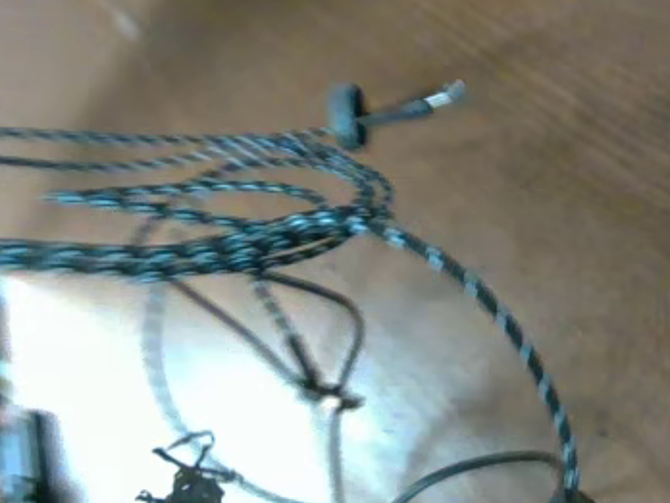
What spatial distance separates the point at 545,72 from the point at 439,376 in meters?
0.160

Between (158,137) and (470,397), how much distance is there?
0.444 meters

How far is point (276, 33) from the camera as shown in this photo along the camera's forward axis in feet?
1.701

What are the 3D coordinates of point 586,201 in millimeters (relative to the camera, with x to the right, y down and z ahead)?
(111, -22, 269)

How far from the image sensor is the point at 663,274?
0.770 feet

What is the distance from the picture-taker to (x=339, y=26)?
1.491ft

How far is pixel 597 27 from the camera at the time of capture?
11.66 inches

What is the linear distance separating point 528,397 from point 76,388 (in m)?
0.443

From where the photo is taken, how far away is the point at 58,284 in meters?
0.679

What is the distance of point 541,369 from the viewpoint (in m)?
0.253

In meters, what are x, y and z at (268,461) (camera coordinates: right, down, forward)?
(-0.038, 0.122, 0.359)

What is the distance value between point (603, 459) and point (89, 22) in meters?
0.774

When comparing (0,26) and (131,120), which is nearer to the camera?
(131,120)

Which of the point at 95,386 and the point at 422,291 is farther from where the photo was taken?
the point at 95,386

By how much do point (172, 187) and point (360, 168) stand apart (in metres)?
0.216

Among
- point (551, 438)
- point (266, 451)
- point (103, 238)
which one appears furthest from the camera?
point (103, 238)

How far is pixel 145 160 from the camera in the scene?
24.62 inches

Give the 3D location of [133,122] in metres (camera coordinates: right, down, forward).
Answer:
(-0.205, -0.132, 0.674)

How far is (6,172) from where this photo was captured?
0.871 metres

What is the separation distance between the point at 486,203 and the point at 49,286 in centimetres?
54.5

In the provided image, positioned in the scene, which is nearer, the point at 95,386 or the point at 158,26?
the point at 95,386

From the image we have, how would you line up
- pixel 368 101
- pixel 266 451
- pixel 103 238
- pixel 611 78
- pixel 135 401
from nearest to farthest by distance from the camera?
pixel 611 78 → pixel 266 451 → pixel 368 101 → pixel 135 401 → pixel 103 238

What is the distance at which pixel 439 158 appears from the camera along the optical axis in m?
0.342
